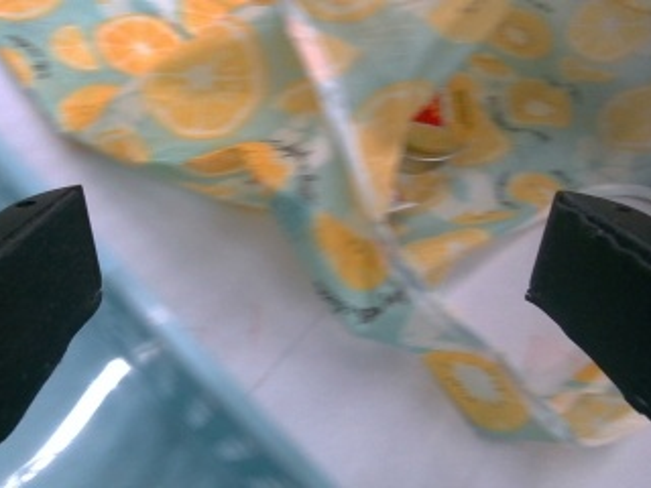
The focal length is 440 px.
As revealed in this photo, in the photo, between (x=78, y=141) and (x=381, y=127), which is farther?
(x=78, y=141)

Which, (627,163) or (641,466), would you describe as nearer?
(641,466)

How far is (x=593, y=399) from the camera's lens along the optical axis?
0.223 m

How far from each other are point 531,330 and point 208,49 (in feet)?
0.662

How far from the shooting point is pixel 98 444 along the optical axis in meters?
0.155

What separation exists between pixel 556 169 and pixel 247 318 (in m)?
0.211

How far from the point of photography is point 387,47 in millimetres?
150

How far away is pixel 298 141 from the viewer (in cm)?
16.2

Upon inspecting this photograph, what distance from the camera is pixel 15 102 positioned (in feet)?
0.673

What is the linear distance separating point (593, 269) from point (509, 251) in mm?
182

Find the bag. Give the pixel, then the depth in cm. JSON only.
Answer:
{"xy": [383, 204], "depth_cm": 15.3}

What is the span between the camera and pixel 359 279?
158mm

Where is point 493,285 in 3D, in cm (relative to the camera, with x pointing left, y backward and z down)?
(-8.6, -23.8, 2.2)

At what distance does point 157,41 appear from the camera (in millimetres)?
245

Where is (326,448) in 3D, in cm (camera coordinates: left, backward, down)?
(0.0, -18.2, 8.4)

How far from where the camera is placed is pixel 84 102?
211 millimetres

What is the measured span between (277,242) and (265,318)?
38 millimetres
